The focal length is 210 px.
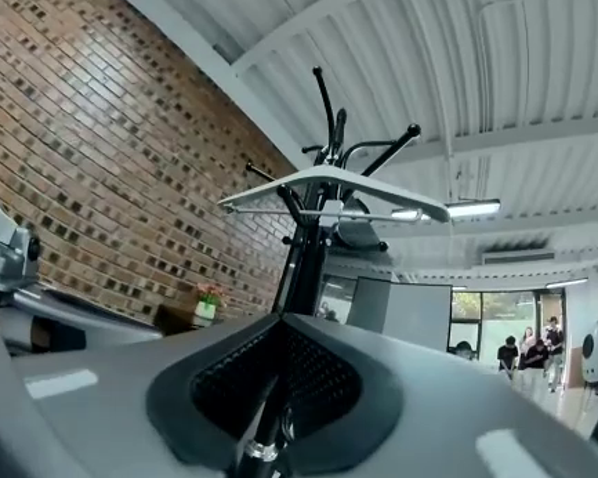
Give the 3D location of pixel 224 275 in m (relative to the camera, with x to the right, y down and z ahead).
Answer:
(-0.450, 0.229, 1.227)

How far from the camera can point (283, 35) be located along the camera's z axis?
950 mm

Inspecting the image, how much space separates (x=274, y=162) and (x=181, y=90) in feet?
2.766

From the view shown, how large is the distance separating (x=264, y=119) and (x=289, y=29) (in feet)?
2.255

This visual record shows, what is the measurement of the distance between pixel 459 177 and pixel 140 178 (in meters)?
2.699

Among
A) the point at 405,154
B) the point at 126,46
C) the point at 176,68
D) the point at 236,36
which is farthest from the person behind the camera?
the point at 405,154

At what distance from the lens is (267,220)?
1.520 metres

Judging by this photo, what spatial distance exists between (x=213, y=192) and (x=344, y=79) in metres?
1.276

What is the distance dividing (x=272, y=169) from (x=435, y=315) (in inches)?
68.98

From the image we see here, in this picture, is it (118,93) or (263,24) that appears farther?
(263,24)

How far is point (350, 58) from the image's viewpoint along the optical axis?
1.142m

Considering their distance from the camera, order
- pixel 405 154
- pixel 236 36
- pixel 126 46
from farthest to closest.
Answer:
pixel 405 154 → pixel 236 36 → pixel 126 46

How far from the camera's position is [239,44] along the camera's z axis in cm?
114.3

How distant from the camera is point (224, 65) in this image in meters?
1.147

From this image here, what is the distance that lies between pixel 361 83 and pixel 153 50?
143.2 cm

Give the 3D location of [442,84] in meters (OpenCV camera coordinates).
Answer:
(1.061, -1.064, 1.110)

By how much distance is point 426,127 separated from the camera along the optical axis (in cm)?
149.9

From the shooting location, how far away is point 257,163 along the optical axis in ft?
4.701

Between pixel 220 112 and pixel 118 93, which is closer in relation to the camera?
pixel 118 93

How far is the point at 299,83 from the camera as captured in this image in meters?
1.409

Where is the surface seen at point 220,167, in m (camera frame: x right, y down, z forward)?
(-0.486, -0.435, 1.187)

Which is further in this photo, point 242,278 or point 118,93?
point 242,278

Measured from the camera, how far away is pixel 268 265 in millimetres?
1529
